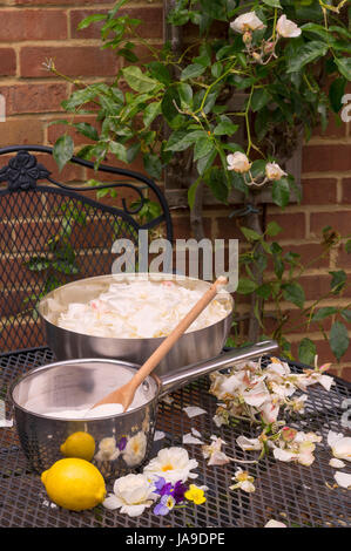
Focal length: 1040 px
If you stretched a string from the brick at (68, 61) straight to the large stainless steel bowl at (130, 346), how long would it be?
=> roughly 0.99m
Which one's nearer, the wooden spoon at (160, 352) or the brick at (68, 61)?
=> the wooden spoon
What depth does the camera see the stainless steel saucepan at (86, 390) at?
=> roughly 1.44m
Depth estimate for the yellow lemon at (74, 484), please.
=> roughly 1.24m
